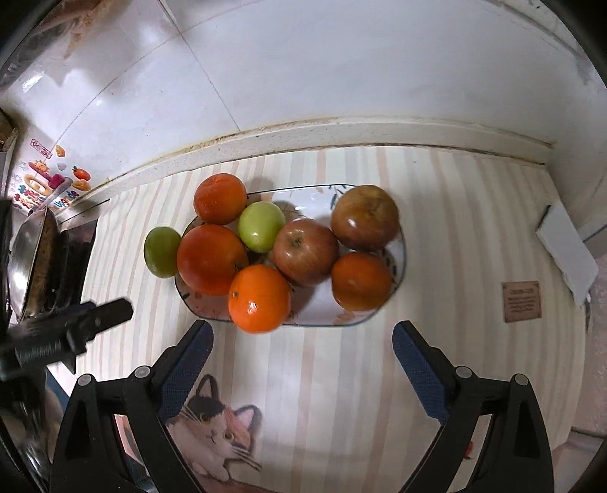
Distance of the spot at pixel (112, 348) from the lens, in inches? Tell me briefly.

The spot at pixel (112, 348) sits 12 inches from the camera.

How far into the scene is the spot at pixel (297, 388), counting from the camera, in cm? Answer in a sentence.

The spot at pixel (297, 388) lies at roughly 22 centimeters from the camera.

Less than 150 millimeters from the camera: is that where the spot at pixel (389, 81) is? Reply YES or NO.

NO.

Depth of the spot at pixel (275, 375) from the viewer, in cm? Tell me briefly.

The depth of the spot at pixel (275, 375) is 23 centimeters.

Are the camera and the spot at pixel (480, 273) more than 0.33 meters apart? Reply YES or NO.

NO.

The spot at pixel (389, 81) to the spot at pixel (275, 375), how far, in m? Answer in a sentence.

The vector from the spot at pixel (389, 81) to the spot at pixel (275, 375) has a length of 0.37 meters.

